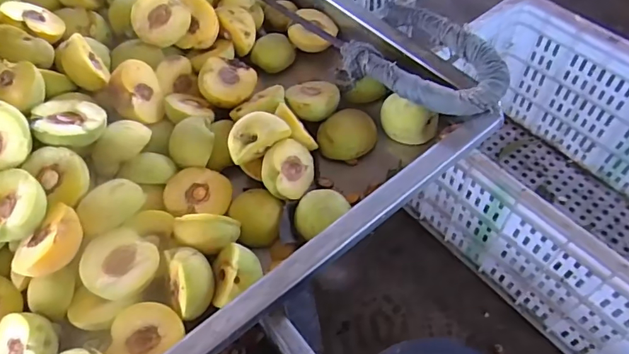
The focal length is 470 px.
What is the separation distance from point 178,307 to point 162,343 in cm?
3.0

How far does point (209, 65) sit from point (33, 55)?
17.7cm

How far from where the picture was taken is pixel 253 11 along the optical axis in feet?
1.996

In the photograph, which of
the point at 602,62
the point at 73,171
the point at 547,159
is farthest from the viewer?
the point at 547,159

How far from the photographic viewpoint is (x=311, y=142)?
1.552ft

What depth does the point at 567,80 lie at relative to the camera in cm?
89.1

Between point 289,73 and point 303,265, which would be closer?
point 303,265

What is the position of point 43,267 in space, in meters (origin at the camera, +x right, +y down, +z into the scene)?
(-0.209, 0.070, 0.364)

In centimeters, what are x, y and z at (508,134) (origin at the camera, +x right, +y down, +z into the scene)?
(42.1, -9.2, 102.5)

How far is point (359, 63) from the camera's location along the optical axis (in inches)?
19.80

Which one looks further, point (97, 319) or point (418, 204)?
point (418, 204)

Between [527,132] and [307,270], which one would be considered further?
[527,132]

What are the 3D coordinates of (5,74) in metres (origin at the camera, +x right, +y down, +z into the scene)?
(-0.285, -0.095, 0.436)

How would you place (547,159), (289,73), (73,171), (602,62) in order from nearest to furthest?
(73,171) < (289,73) < (602,62) < (547,159)

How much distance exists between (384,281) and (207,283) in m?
0.520

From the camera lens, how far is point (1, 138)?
39.9cm

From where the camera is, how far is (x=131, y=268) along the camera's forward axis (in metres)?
0.384

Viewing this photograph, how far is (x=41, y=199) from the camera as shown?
386 millimetres

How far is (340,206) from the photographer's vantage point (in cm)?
43.6

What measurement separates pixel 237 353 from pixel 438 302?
35.3 cm

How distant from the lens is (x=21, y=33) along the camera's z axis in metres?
0.480

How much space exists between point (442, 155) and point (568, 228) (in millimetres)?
286

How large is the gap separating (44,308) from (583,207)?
3.055 feet
